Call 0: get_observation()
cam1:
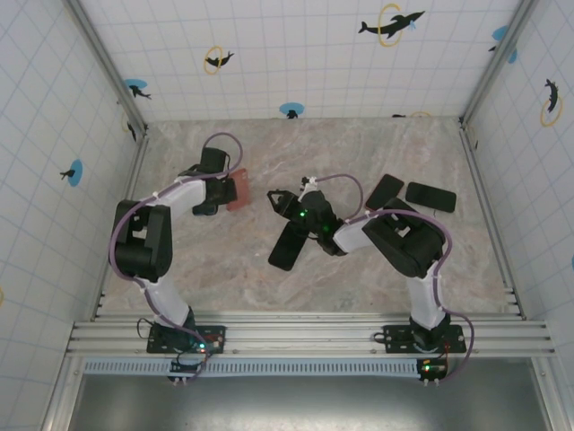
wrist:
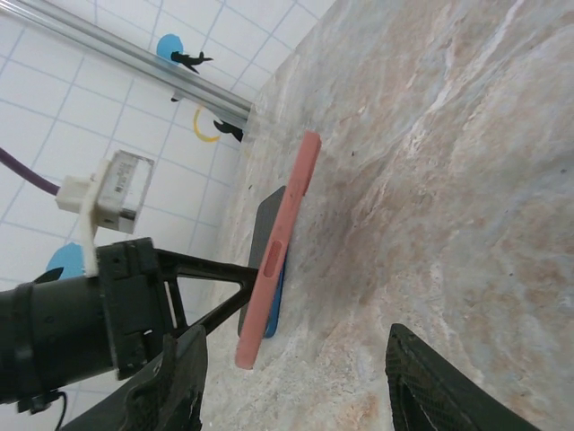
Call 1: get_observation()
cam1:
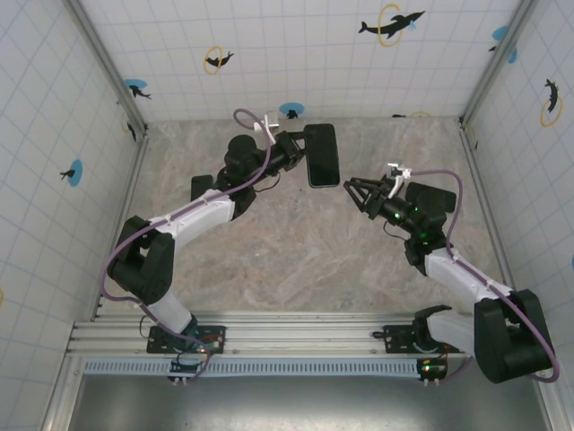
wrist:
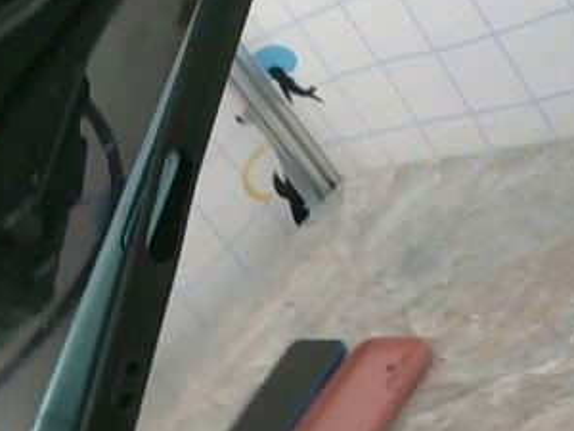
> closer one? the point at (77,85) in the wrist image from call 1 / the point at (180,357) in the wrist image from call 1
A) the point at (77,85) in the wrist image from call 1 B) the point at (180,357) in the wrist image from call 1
A)
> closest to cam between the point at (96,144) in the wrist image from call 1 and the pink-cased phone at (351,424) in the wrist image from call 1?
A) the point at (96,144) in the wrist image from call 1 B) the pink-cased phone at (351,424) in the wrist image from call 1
A)
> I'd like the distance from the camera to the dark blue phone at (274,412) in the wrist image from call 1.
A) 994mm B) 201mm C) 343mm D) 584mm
D)
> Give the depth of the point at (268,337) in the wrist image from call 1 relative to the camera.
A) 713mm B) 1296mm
A)
